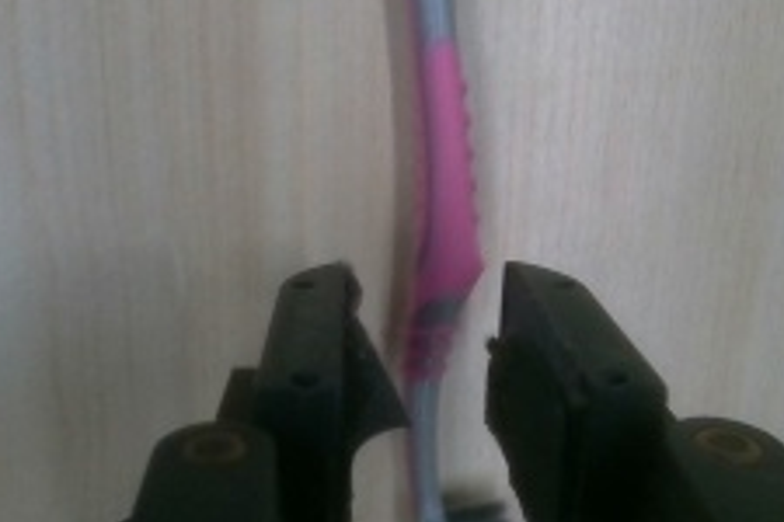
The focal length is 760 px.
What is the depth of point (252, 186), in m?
0.121
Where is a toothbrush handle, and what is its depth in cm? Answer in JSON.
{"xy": [451, 262], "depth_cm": 12.2}
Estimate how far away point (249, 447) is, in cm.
6.7
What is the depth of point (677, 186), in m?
0.123
